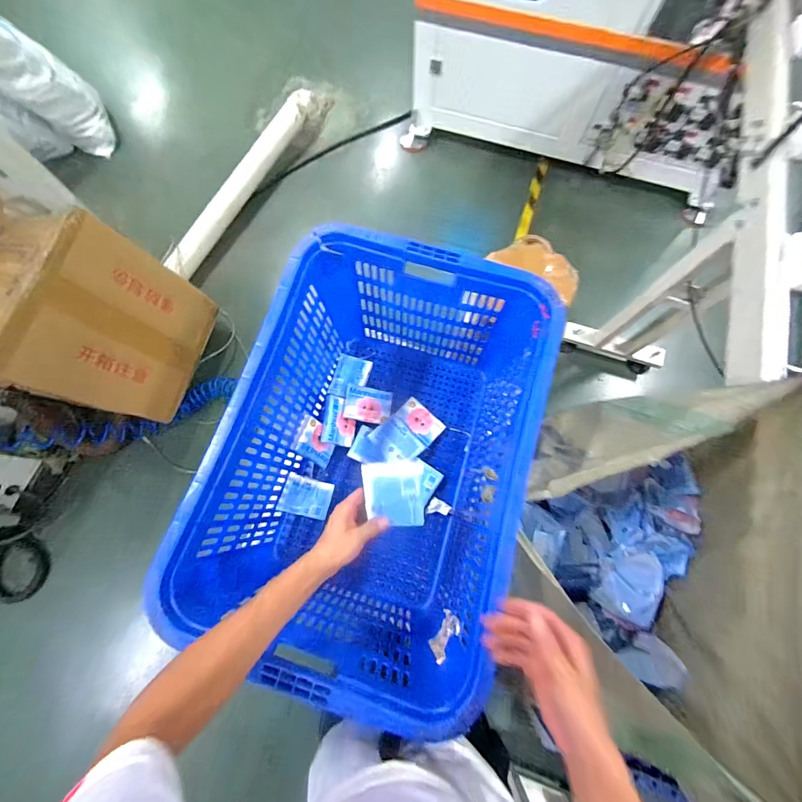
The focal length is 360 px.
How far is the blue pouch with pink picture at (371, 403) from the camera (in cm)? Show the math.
Edges: (344, 406), (391, 405)
Real span: about 12.1 cm
Span in the image = sqrt((391 - 344)^2 + (406 - 405)^2) = 47 px
Depth = focal length * real span / span in the image = 360 * 12.1 / 47 = 92.7 cm
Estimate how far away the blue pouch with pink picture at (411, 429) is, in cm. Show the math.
Edges: (382, 459), (433, 414)
Real span: about 17.0 cm
Span in the image = sqrt((433 - 382)^2 + (459 - 414)^2) = 68 px
Depth = focal length * real span / span in the image = 360 * 17.0 / 68 = 90.0 cm
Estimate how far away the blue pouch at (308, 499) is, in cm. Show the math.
Edges: (281, 490), (330, 504)
Real span: about 12.0 cm
Span in the image = sqrt((330 - 281)^2 + (504 - 490)^2) = 51 px
Depth = focal length * real span / span in the image = 360 * 12.0 / 51 = 84.7 cm
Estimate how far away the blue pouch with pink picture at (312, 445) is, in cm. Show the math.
Edges: (296, 431), (333, 452)
Real span: about 10.2 cm
Span in the image = sqrt((333 - 296)^2 + (452 - 431)^2) = 43 px
Depth = focal length * real span / span in the image = 360 * 10.2 / 43 = 85.4 cm
